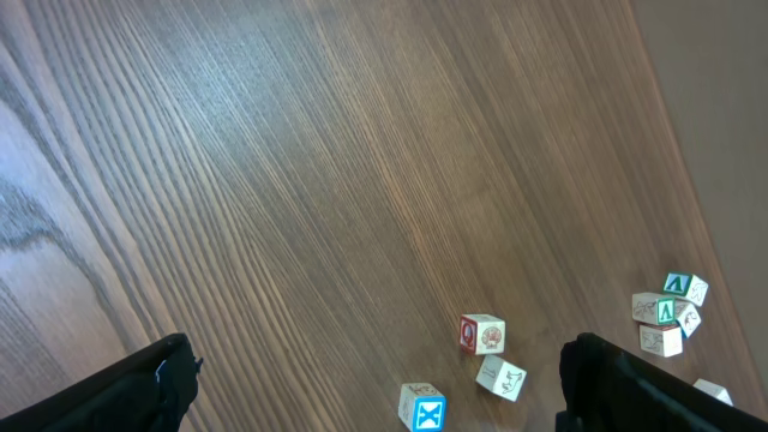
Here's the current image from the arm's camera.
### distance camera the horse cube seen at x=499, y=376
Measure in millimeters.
Roughly 356 mm.

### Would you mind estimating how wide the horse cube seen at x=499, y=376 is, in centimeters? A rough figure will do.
That'd be about 4 cm.

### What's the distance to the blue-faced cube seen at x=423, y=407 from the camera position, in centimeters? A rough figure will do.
33 cm, roughly.

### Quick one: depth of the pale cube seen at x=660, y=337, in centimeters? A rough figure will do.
I'd say 44 cm.

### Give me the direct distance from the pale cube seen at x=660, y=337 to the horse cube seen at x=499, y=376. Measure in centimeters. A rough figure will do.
About 22 cm, straight-line.

